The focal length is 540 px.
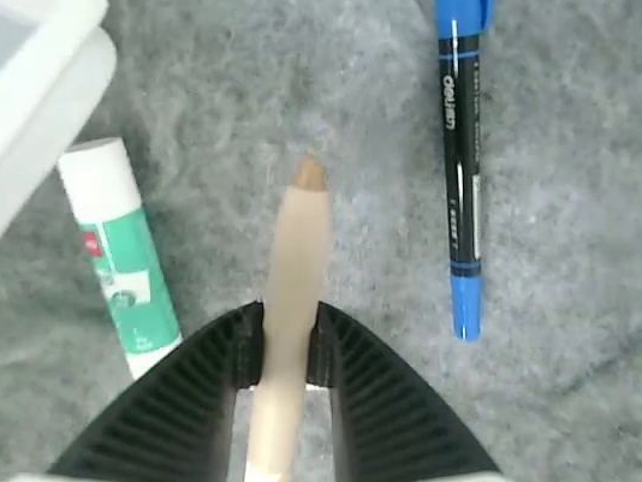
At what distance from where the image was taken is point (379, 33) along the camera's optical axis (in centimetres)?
15.8

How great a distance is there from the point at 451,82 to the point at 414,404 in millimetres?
95

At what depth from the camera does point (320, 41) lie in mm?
160

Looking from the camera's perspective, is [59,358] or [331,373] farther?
[59,358]

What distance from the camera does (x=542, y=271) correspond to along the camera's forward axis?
18.6 centimetres

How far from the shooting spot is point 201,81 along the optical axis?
0.544ft

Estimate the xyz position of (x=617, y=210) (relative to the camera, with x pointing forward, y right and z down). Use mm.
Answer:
(176, 96, -10)

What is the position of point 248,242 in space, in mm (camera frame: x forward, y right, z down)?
(187, -25, 0)

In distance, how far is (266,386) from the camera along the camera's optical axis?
0.126 m

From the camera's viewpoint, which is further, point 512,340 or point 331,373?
point 512,340

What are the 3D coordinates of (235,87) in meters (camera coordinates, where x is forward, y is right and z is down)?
(0.166, -0.026, -0.047)

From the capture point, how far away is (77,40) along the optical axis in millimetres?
154

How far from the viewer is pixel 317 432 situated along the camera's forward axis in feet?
0.708

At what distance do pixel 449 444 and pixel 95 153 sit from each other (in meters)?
0.127

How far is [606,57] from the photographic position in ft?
0.518

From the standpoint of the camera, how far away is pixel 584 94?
0.162 m

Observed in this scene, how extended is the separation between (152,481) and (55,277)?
13.5cm

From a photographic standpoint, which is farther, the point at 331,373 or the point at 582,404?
the point at 582,404

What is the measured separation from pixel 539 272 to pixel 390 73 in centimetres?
8.5

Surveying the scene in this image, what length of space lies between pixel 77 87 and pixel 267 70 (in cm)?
5.7

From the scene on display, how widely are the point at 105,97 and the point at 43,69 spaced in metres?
0.024
